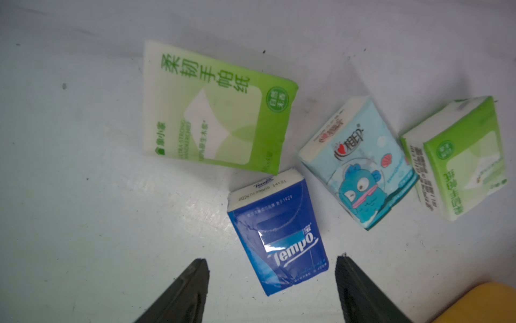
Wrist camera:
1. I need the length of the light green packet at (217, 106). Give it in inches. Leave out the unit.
2.8
